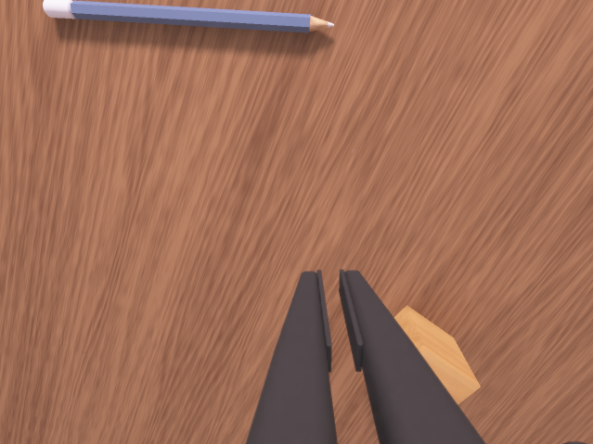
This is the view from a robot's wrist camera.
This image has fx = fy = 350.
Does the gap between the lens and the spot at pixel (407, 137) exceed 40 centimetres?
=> no
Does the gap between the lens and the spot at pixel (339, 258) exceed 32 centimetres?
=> no
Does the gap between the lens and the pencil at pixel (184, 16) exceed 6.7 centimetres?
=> yes
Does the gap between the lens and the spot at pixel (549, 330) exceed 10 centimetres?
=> yes
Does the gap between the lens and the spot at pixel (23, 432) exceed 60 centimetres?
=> no
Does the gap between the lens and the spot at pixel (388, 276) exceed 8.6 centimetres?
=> yes
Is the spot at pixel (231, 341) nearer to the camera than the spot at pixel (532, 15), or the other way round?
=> The spot at pixel (532, 15) is in front.
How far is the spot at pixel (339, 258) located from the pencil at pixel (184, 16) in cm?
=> Somewhere around 14.7 centimetres.
